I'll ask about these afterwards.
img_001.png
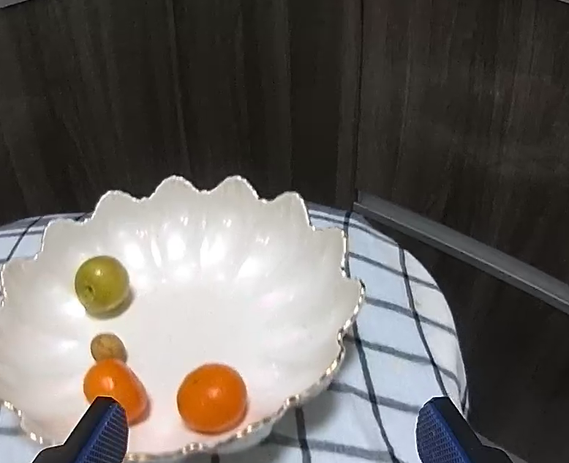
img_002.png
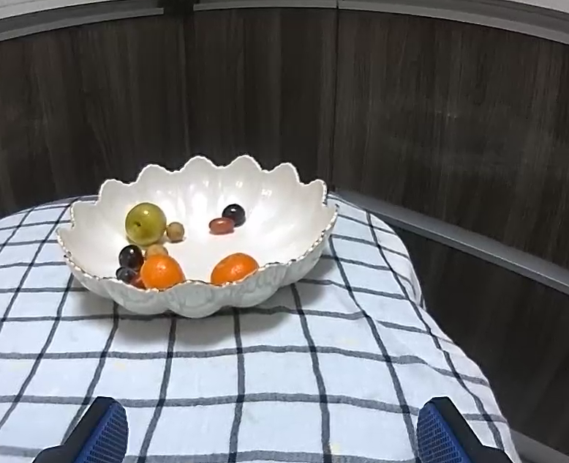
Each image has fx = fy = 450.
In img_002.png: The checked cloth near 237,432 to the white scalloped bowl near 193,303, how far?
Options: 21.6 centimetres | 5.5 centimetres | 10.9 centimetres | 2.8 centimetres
10.9 centimetres
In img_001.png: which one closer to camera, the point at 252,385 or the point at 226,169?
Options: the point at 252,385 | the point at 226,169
the point at 252,385
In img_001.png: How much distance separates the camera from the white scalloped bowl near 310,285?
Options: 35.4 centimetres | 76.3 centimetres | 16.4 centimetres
35.4 centimetres
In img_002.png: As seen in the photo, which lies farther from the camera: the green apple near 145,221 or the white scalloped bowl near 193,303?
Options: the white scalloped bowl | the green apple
the green apple
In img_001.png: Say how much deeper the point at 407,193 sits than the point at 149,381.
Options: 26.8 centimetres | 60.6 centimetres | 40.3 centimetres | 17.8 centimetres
26.8 centimetres
